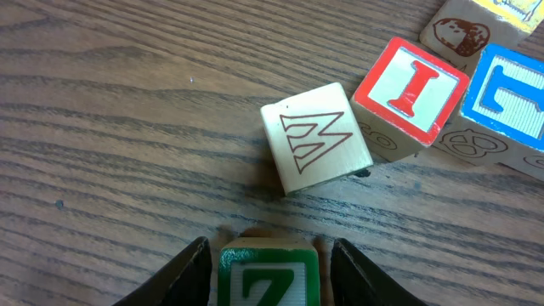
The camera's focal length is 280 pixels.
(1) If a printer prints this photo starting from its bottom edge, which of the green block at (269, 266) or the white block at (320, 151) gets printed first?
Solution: the green block
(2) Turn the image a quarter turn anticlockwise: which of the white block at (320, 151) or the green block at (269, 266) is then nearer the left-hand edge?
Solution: the white block
